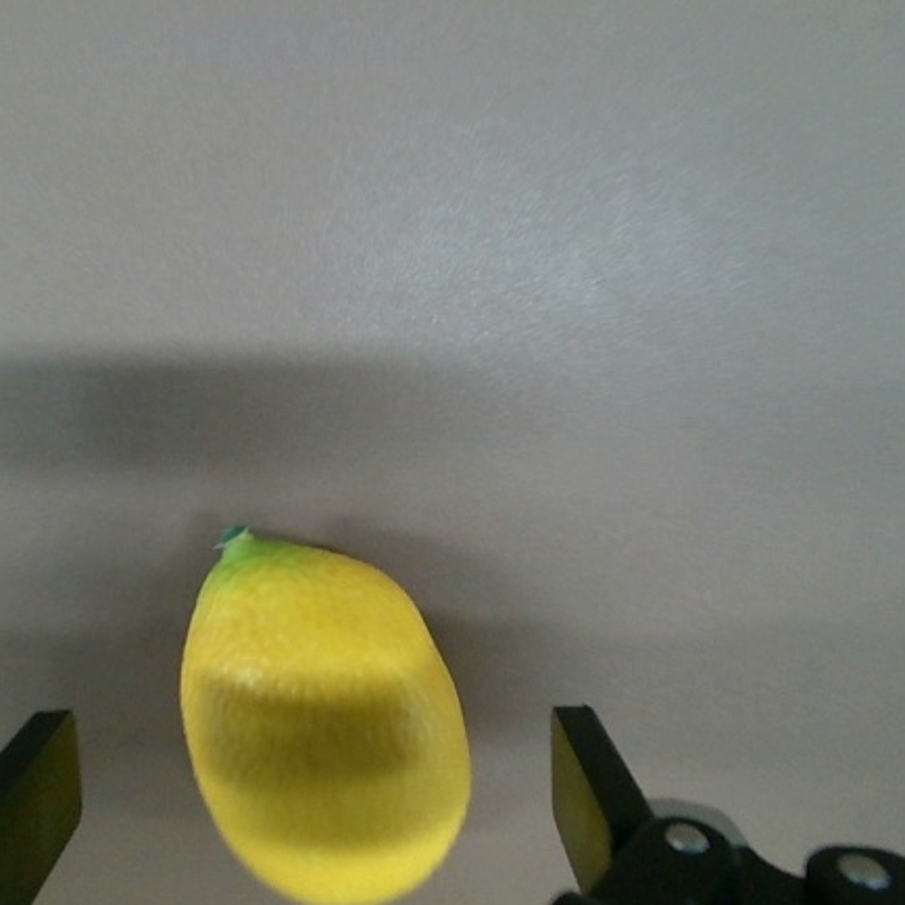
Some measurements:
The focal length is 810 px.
Is a lemon in the frame? Return a boolean.
True

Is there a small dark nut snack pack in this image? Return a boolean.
False

